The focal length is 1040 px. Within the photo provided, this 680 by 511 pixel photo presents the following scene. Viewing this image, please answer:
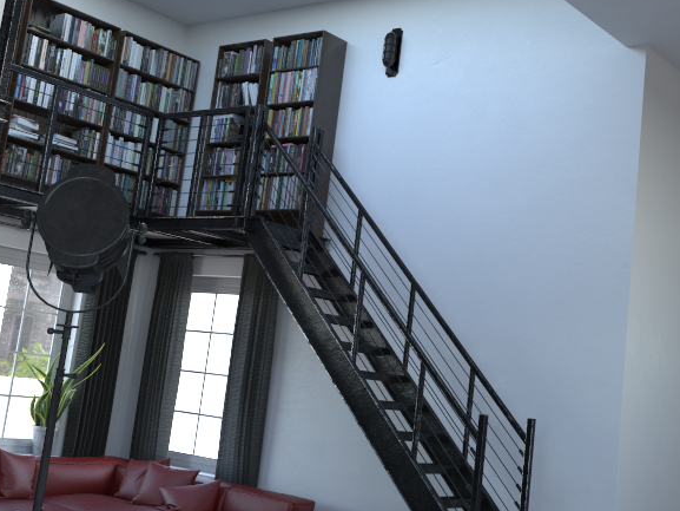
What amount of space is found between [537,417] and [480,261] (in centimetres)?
115

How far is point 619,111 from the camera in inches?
265

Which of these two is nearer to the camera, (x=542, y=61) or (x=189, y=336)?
(x=542, y=61)

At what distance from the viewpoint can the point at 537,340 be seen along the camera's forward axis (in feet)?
22.5

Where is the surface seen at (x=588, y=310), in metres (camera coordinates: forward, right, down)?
(6.66, 1.60, 0.36)

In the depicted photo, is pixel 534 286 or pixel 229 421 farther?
pixel 229 421

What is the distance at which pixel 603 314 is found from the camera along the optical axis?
6.58 meters

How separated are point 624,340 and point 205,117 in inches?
139

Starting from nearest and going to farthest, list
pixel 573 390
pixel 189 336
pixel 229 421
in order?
1. pixel 573 390
2. pixel 229 421
3. pixel 189 336

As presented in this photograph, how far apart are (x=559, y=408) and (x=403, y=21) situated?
10.7 ft

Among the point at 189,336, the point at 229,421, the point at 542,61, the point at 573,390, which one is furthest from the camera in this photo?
the point at 189,336

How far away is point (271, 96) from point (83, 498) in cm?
340

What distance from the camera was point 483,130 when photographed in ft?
24.3

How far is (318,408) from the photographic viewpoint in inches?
313

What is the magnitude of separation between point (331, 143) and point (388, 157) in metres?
0.58

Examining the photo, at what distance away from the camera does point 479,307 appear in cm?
719

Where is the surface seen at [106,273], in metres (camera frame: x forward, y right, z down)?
(8.98, -1.96, 0.14)

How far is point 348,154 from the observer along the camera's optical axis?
26.9ft

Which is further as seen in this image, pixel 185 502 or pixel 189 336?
pixel 189 336

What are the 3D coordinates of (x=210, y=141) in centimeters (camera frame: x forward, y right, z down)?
(886, -109, -97)

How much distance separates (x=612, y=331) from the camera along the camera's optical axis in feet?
21.4

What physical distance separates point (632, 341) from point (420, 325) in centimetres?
143

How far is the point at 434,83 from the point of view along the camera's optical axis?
776 centimetres
